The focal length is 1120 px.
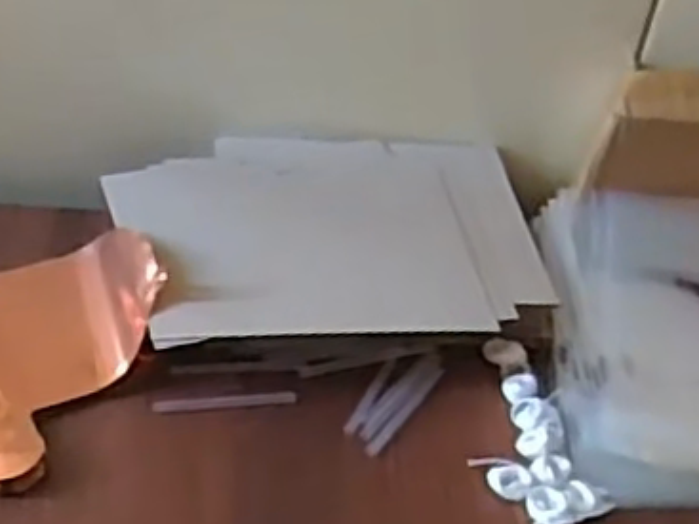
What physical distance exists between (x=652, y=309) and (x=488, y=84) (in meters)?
0.225

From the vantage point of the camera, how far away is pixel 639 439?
61.4cm

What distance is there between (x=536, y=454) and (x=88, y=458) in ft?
0.780

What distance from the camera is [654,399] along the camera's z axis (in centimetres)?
63.5

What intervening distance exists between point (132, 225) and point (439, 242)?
19.0 cm

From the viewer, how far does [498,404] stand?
642mm

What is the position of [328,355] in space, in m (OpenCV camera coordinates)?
(-0.013, 0.055, 0.656)

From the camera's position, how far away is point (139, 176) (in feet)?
2.350

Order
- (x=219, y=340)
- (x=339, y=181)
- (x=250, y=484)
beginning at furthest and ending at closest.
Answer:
1. (x=339, y=181)
2. (x=219, y=340)
3. (x=250, y=484)

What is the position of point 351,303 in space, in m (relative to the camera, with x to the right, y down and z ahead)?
(0.000, 0.024, 0.657)

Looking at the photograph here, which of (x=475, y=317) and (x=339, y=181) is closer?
(x=475, y=317)

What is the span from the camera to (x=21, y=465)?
0.557 meters

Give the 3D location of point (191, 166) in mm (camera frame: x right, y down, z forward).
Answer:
(-105, -63, 735)

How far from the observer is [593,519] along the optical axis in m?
0.585

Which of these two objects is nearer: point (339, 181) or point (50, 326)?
point (50, 326)

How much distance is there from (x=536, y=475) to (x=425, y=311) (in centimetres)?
11.4

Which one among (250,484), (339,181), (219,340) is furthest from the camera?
(339,181)

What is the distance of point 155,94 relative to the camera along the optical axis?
2.393 ft

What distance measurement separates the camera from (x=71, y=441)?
57.9cm

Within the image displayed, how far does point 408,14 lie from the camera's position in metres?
0.771

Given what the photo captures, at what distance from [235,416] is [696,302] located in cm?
28.9

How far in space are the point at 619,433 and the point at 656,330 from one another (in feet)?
0.276
